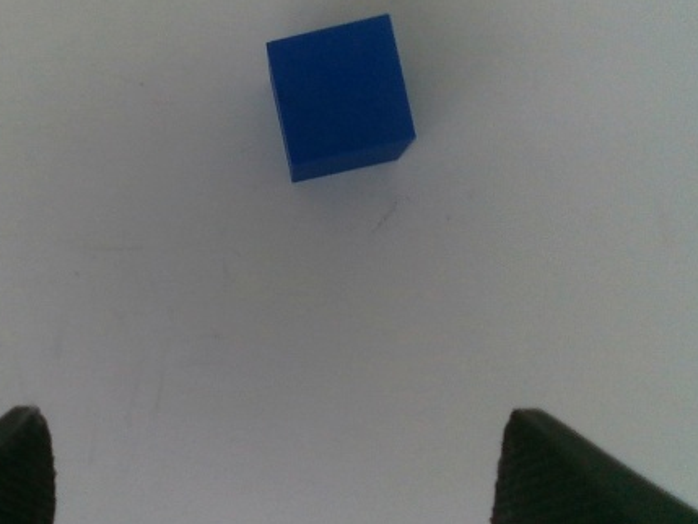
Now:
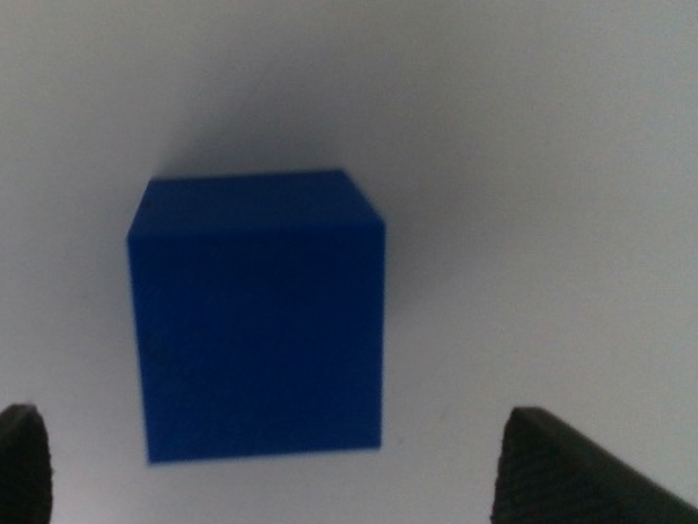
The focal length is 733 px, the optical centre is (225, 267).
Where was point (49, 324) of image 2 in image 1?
[230, 184]
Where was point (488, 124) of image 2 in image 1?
[460, 30]
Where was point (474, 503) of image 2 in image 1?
[516, 269]
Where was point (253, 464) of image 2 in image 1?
[363, 261]
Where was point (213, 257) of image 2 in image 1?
[317, 63]
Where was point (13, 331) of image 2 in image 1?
[210, 191]
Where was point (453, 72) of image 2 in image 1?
[432, 7]
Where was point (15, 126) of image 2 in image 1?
[204, 75]
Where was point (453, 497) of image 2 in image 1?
[500, 266]
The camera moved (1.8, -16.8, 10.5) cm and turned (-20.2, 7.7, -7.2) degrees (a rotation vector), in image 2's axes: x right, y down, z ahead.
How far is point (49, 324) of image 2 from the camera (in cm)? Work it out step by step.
In image 1: (230, 184)
Lens distortion: small
Corrected for the turn = (230, 184) rotated by (20.2, -7.7, 7.2) degrees = (155, -108)
Shift in y = -108 − 324 = -432 px
Pixels from centre = -108 − 267 = -375 px
Depth = (focal length × move down − pixels from centre × move ahead) / shift = (733 × (-16.8) − (-375) × 10.5) / (-432) = (-12314.4 − (-3937.5)) / (-432) = -8376.9 / (-432) = 19.4 cm
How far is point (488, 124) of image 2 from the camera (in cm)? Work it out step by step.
In image 1: (460, 30)
Lens distortion: small
Corrected for the turn = (460, 30) rotated by (20.2, -7.7, 7.2) degrees = (438, -256)
Shift in y = -256 − 124 = -380 px
Pixels from centre = -256 − 267 = -523 px
Depth = (focal length × move down − pixels from centre × move ahead) / shift = (733 × (-16.8) − (-523) × 10.5) / (-380) = (-12314.4 − (-5491.5)) / (-380) = -6822.9 / (-380) = 18.0 cm
